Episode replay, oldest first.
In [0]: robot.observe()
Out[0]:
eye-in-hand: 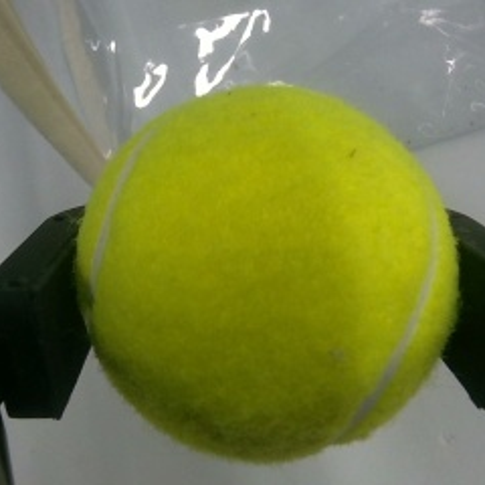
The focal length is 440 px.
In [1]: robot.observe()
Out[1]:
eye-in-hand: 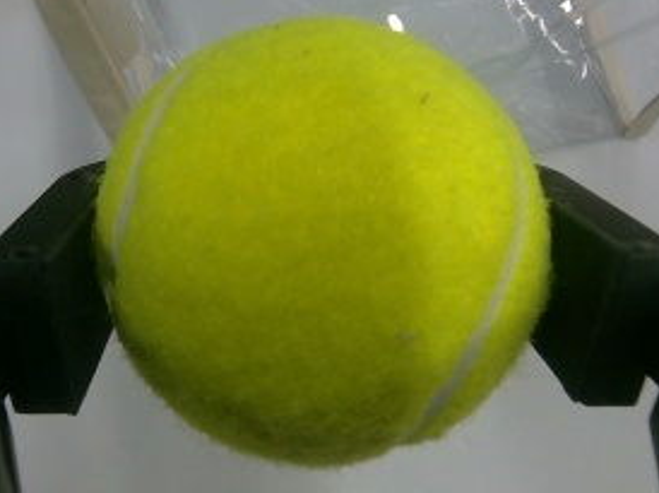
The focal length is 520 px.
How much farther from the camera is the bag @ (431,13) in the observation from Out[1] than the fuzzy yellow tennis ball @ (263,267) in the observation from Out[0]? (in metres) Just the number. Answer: 0.231
